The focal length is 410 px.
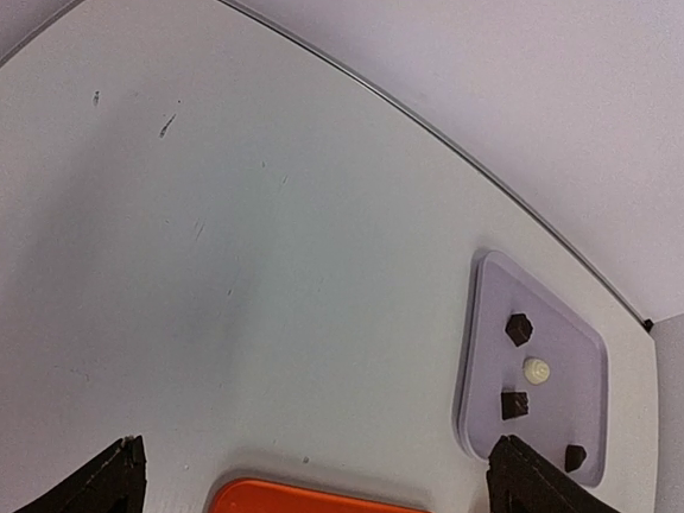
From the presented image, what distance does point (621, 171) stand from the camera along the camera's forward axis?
0.464 meters

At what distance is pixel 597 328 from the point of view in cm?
53.1

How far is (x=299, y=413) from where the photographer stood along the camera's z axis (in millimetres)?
252

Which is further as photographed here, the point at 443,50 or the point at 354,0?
the point at 443,50

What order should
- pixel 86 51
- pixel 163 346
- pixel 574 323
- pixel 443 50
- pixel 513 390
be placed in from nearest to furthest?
1. pixel 163 346
2. pixel 86 51
3. pixel 513 390
4. pixel 443 50
5. pixel 574 323

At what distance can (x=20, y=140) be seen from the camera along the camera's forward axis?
0.209 metres

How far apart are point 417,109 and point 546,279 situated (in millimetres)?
272

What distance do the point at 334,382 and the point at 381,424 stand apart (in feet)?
0.167

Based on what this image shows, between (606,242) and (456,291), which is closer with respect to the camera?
(456,291)

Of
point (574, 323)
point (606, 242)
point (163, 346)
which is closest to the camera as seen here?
point (163, 346)

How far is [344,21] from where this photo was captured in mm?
398

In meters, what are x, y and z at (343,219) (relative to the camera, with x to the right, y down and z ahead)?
(0.001, -0.031, 0.333)

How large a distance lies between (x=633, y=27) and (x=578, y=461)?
487 millimetres

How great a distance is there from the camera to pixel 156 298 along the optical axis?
230 millimetres

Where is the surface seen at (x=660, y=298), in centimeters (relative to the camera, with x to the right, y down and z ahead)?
(66.5, 8.5, 66.0)

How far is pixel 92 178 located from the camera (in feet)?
0.758

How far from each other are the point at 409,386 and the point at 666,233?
0.553 meters

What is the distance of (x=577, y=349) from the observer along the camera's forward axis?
470 mm

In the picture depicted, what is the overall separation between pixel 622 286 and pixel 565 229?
0.761ft

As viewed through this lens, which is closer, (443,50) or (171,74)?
(171,74)

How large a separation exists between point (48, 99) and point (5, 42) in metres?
0.087

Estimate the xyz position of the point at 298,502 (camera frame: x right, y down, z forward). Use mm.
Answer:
(-26, 158, 225)

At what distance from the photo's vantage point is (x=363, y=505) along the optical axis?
0.246 meters
